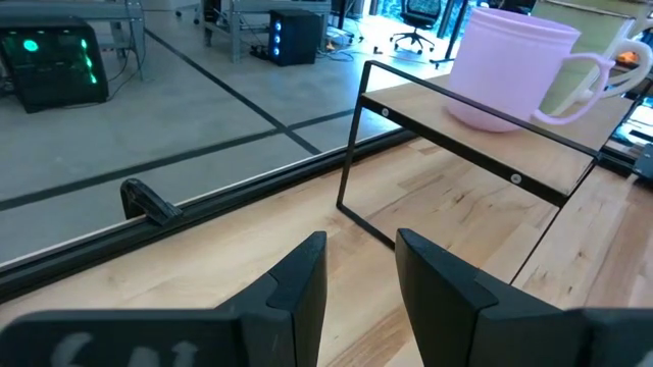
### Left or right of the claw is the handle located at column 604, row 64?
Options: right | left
right

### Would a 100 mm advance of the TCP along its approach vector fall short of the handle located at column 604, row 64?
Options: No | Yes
Yes

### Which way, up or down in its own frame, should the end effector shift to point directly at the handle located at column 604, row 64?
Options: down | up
up

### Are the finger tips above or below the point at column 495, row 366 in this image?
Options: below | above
above

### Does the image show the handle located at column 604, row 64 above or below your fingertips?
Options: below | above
above

